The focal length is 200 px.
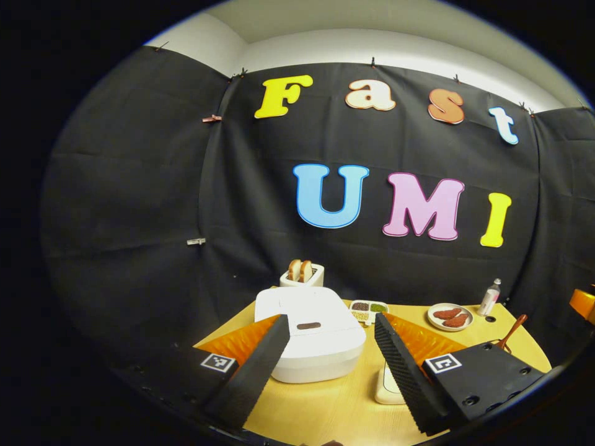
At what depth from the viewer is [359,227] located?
82.0cm

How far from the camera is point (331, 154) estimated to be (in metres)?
0.832

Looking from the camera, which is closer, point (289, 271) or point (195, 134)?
point (289, 271)

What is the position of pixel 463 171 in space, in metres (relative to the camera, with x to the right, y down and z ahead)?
(0.719, -0.274, 0.618)

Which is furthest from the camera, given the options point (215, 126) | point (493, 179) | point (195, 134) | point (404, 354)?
point (215, 126)

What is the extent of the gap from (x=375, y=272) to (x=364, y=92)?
39.35 inches

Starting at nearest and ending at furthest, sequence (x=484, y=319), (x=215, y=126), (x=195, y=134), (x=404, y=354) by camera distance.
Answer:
(x=404, y=354), (x=484, y=319), (x=195, y=134), (x=215, y=126)

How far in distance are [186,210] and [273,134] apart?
0.608 m

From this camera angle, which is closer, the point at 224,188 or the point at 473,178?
the point at 473,178

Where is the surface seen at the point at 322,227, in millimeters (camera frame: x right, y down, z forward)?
(110, 20, 871)

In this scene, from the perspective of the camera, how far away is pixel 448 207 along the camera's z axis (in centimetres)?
66.4

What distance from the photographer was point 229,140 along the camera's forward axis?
0.946 m

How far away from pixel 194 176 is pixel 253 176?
12.58 inches

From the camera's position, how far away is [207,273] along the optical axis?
39.36 inches

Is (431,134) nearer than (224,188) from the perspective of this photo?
Yes

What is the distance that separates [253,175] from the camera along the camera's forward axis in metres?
0.933

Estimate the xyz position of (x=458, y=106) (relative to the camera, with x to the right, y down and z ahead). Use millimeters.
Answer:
(771, -695, 574)

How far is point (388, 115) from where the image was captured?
72.0 cm

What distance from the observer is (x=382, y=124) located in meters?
0.737

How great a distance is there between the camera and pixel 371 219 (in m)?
0.797

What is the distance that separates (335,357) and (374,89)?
118.2 cm

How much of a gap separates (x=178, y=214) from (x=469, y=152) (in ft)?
4.649

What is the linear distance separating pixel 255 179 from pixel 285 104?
1.615 feet
